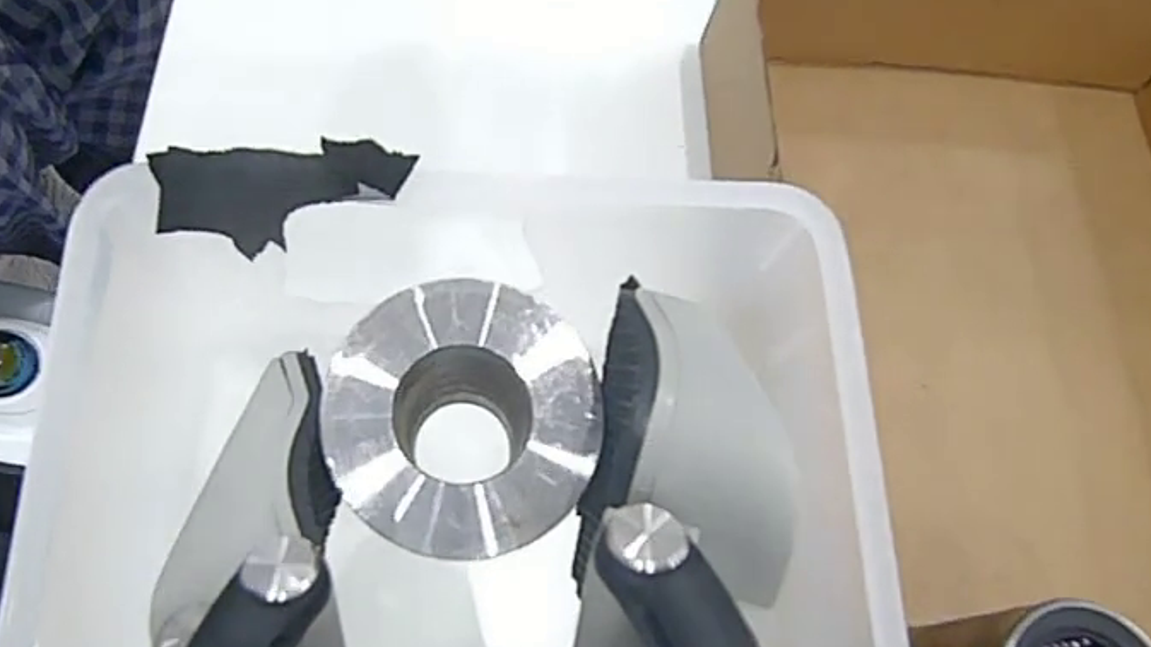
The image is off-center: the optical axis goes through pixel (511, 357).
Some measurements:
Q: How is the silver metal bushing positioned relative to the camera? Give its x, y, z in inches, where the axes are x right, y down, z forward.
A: (-0.4, -0.2, 4.6)
